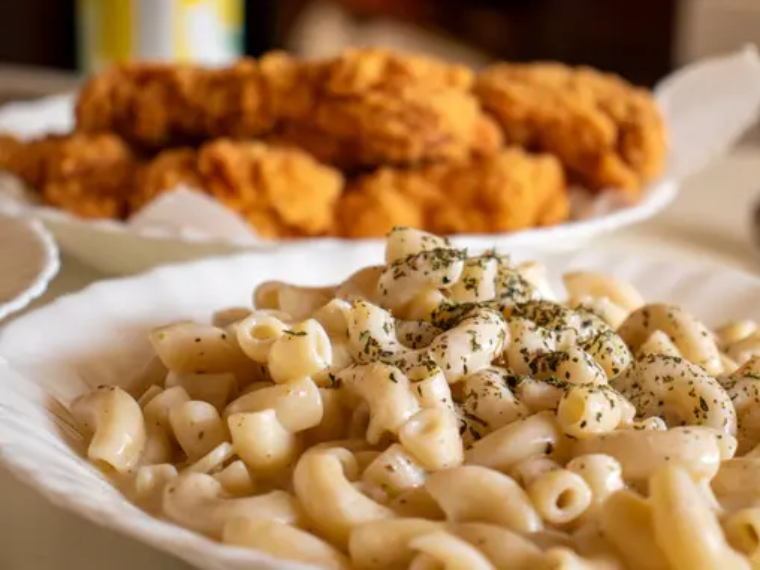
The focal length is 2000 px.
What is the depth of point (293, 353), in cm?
41.3
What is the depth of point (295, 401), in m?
0.409
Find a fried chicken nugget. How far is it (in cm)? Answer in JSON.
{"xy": [298, 106], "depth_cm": 58.2}
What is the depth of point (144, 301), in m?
0.462
